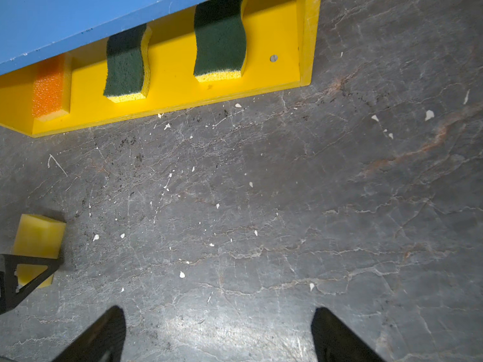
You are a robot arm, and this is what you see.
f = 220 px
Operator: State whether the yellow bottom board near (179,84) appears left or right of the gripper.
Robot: left
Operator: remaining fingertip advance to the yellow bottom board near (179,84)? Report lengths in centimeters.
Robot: 29
